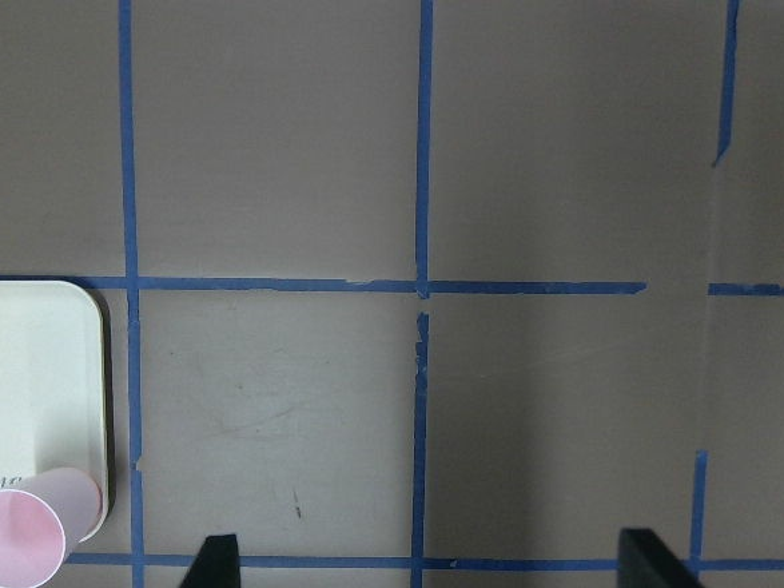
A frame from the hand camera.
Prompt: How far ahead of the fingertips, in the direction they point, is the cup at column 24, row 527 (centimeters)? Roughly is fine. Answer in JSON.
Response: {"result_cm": 30}

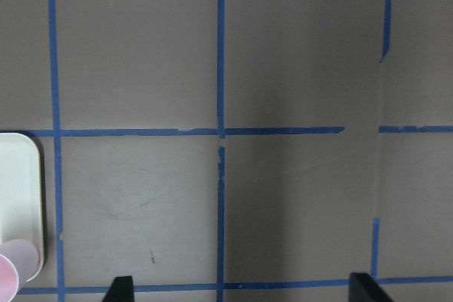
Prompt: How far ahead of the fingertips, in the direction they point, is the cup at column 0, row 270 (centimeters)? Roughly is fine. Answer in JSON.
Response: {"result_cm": 28}

